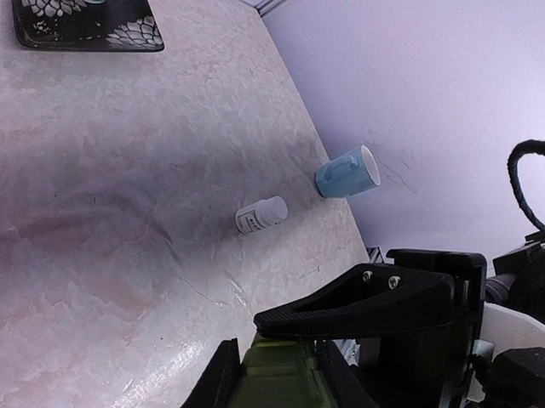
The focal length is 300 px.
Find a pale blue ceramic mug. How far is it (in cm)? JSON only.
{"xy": [347, 174], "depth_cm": 52.8}
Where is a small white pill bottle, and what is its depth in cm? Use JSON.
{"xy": [261, 216], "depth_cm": 35.0}
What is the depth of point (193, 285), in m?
0.291
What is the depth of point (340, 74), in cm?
69.6
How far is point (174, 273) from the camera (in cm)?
27.8
